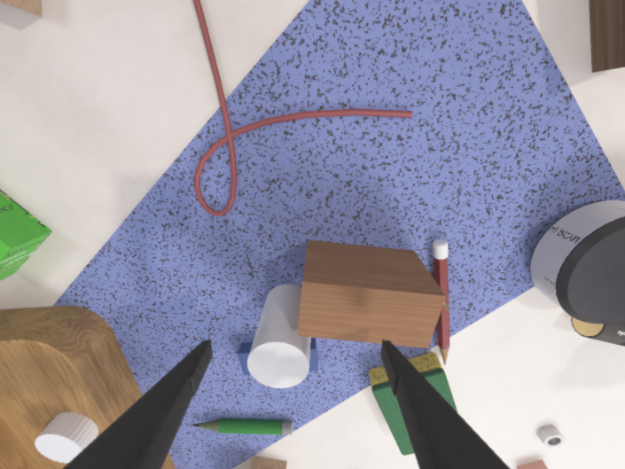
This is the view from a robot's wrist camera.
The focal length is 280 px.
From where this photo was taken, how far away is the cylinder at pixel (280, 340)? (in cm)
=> 17.2
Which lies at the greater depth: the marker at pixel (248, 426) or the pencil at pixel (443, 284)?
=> marker
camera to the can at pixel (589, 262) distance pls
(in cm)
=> 17.7
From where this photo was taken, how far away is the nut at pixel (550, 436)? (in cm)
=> 28.0
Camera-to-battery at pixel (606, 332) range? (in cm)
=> 20.9
